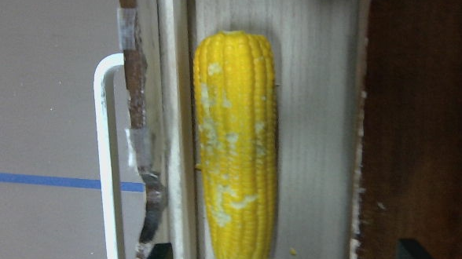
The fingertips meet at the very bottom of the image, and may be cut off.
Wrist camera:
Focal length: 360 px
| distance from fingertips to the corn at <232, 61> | 10.9 centimetres |
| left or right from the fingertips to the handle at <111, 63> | Left |
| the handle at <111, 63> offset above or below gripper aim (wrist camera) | 8.3 centimetres up |
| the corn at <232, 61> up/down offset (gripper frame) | 8.4 centimetres up |
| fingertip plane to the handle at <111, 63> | 7.2 centimetres |
